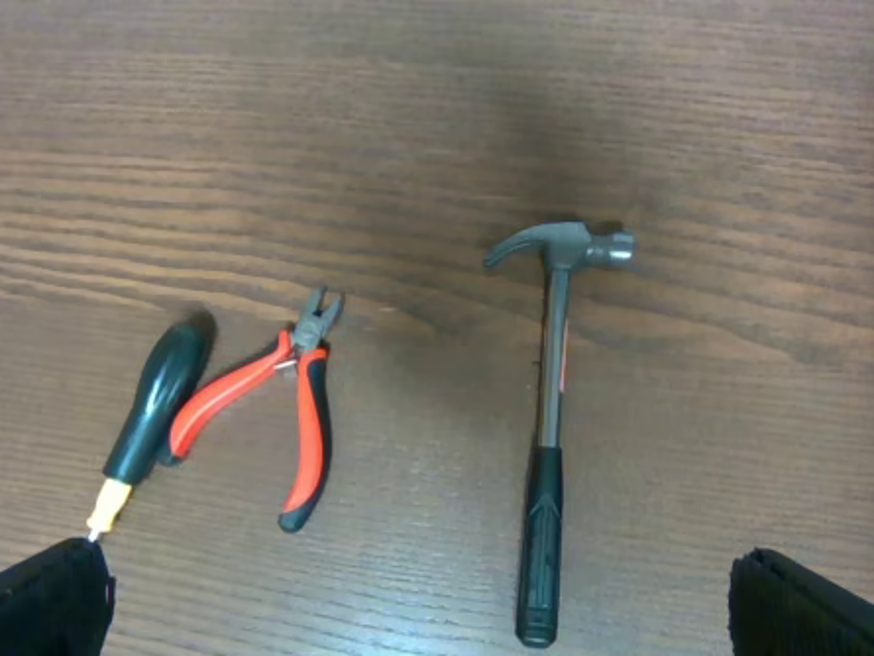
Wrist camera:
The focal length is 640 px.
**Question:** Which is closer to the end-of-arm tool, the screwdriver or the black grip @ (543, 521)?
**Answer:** The black grip.

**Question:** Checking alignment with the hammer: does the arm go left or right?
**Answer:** Right.

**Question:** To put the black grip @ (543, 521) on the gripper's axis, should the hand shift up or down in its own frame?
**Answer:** Down.

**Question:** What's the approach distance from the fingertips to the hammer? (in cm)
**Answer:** 21.1 centimeters.

